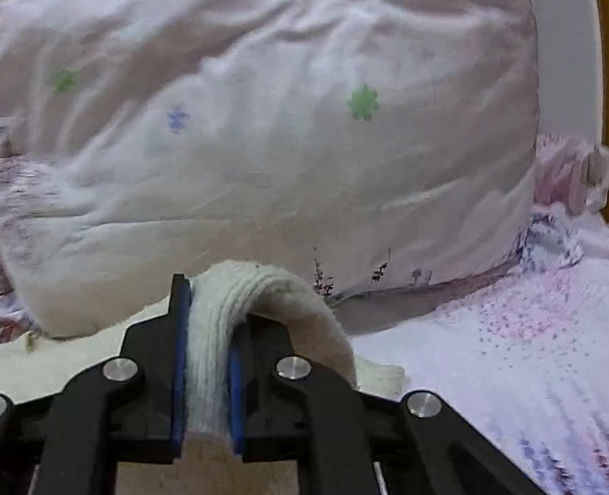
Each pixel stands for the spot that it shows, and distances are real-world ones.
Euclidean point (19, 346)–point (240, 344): 40.0 centimeters
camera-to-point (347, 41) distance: 27.7 centimeters
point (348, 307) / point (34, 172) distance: 31.7 centimeters
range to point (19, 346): 36.6 centimeters
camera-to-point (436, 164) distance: 30.1 centimeters
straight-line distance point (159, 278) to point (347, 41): 23.4 centimeters
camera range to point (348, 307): 40.4 centimeters
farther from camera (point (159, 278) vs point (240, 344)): point (159, 278)
